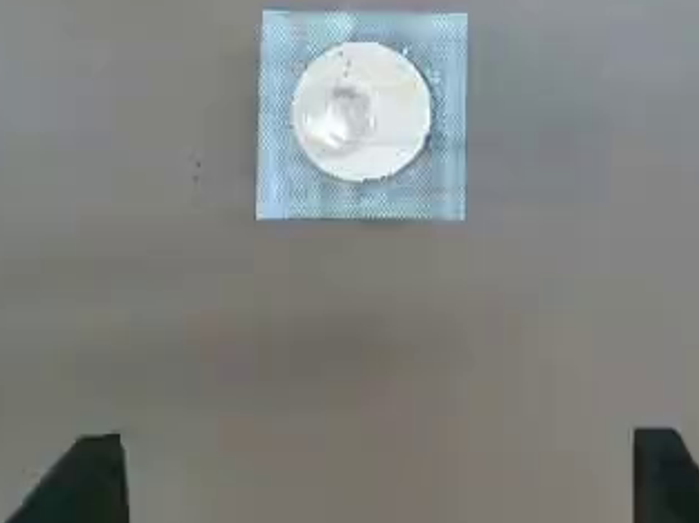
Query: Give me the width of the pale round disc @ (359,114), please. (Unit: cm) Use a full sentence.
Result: To grasp the pale round disc @ (359,114), the gripper must open about 8.2 cm.
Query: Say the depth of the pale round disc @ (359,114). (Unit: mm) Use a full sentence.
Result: The pale round disc @ (359,114) lies at roughly 512 mm from the camera.
